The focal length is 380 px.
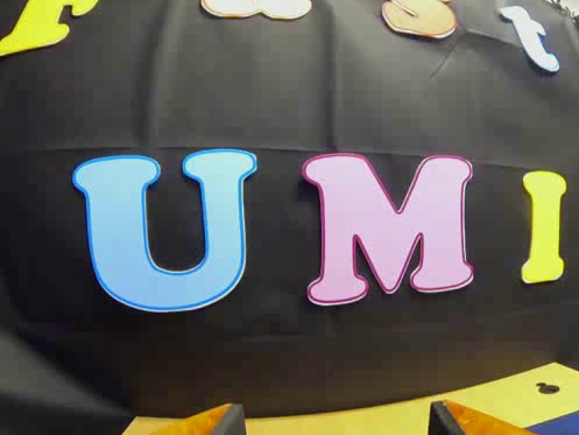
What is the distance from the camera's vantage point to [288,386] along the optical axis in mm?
681

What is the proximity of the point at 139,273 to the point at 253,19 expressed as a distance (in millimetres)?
629

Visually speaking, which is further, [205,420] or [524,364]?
[524,364]

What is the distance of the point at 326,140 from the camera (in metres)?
0.682

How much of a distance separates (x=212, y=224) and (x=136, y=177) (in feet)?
0.583

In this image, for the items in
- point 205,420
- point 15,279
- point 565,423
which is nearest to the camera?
point 205,420

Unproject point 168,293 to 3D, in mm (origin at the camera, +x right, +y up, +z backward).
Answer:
(-225, -154, -647)

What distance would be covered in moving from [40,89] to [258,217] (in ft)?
1.964

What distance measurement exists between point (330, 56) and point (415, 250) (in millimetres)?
478

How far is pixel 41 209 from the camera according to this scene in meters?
0.635

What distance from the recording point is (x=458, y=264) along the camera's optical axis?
67.7 centimetres

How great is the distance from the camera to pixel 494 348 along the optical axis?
70.5 cm

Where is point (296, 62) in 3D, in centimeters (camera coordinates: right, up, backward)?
(0.6, 35.5, -69.4)

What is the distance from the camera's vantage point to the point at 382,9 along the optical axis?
0.716m

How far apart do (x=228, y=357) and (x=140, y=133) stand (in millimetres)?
512

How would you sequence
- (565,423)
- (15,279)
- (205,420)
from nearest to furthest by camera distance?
(205,420), (565,423), (15,279)

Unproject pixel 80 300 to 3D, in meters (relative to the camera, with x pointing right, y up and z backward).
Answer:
(-0.422, -0.178, -0.647)

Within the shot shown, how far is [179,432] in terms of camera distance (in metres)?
0.112

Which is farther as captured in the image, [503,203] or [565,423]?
[503,203]

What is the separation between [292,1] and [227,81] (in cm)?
27.5

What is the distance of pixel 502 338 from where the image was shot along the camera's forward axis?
0.706m

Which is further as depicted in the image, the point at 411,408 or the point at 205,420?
the point at 411,408

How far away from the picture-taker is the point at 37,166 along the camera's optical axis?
636 millimetres
